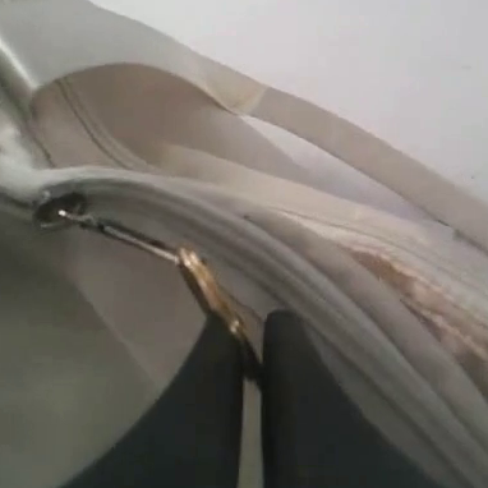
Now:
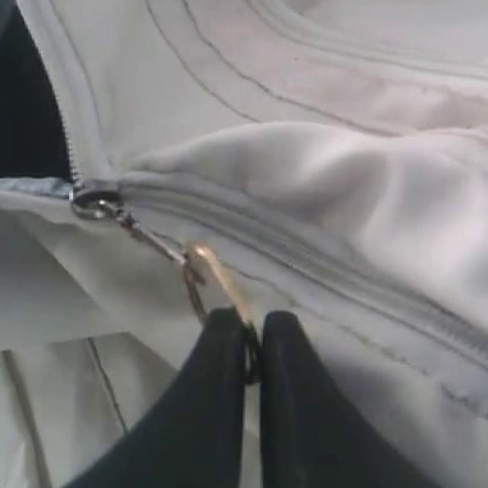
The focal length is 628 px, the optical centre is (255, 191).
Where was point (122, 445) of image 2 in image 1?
on the gripper
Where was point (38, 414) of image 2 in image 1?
out of view
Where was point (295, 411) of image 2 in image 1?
on the gripper
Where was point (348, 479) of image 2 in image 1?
on the gripper
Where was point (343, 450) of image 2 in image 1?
on the gripper
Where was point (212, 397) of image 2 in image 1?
on the gripper
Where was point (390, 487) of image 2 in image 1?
on the gripper
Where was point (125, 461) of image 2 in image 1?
on the gripper
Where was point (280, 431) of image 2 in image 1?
on the gripper
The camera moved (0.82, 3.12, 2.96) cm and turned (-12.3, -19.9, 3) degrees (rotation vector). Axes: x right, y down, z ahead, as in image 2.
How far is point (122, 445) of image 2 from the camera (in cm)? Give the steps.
Same point in image 1: it moves with the camera, so can't triangulate
Depth by eye ≈ 7.3 cm
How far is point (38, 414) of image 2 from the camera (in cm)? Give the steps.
Same point in image 1: out of view, so can't triangulate
Depth by eye ≈ 32.0 cm
